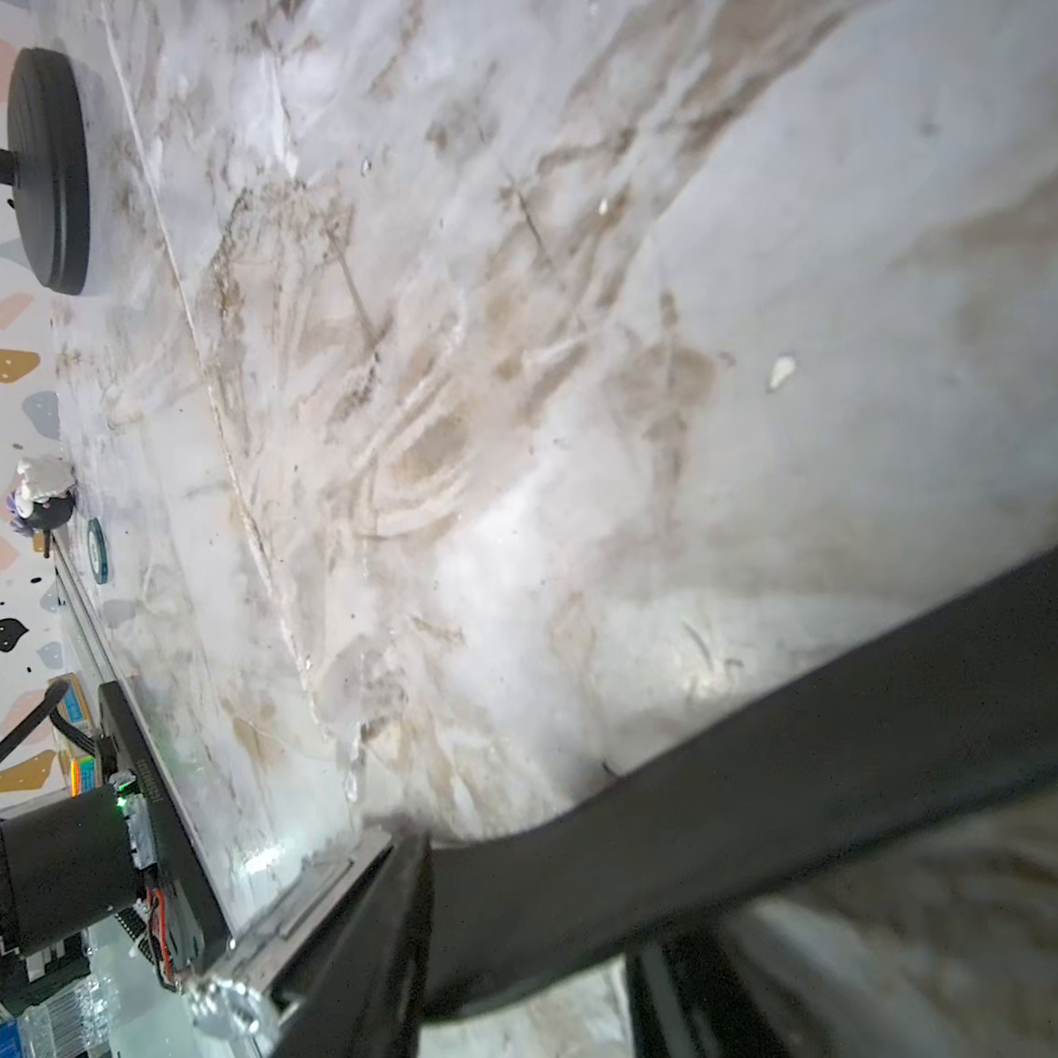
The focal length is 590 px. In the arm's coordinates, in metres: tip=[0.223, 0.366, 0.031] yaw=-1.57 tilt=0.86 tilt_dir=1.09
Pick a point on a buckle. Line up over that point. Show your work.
Buckle: at (289, 916)
Going straight down, the gripper lands at: (575, 836)
Error right in the picture ≈ -0.059 m
Error up in the picture ≈ -0.032 m
Picture right, in the arm's axes = (cos(yaw), sin(yaw)) = (cos(-1.57), sin(-1.57)) = (0.001, -1.000)
Picture up, in the arm's axes = (-sin(yaw), cos(yaw)) = (1.000, 0.001)
Move = error right × picture right + error up × picture up = -0.059 × (0.001, -1.000) + (-0.032) × (1.000, 0.001) = (-0.032, 0.059) m
Goal = tip + move = (0.223, 0.366) + (-0.032, 0.059) = (0.191, 0.425) m
Length of the move = √((-0.032)² + 0.059²) = 0.067 m
Lined up already (within 0.02 m)? 0.067 ≥ 0.02, so no
